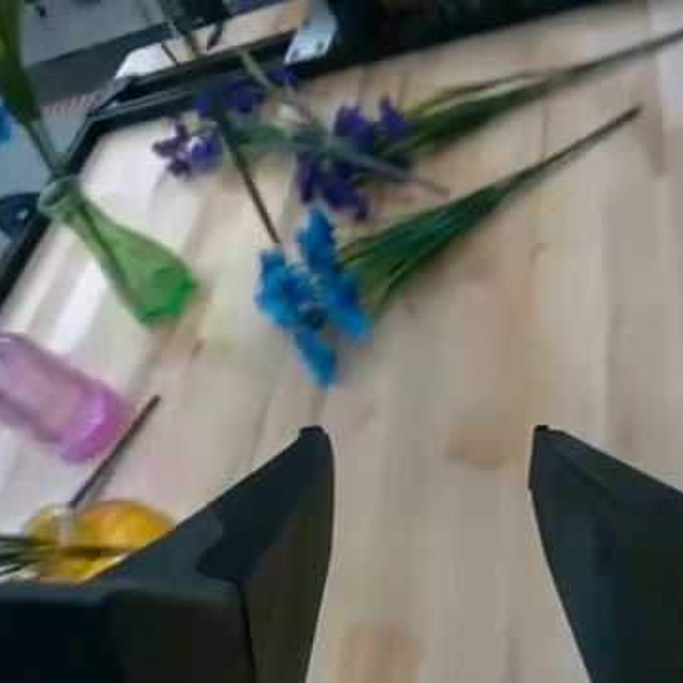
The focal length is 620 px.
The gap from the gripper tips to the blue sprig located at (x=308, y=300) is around 324 millimetres.
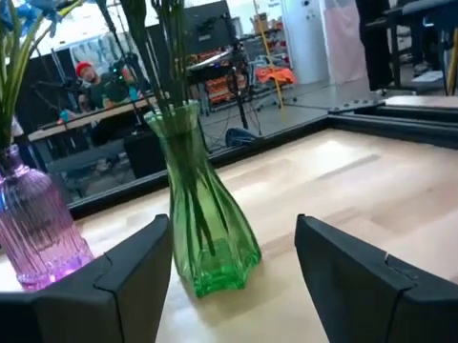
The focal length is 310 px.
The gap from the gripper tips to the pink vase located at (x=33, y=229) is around 216 millimetres.
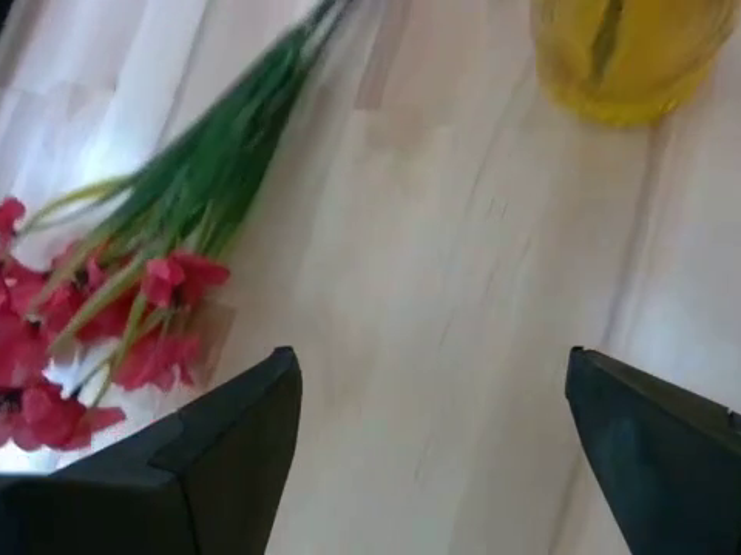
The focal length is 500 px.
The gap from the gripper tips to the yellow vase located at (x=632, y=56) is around 116 millimetres.
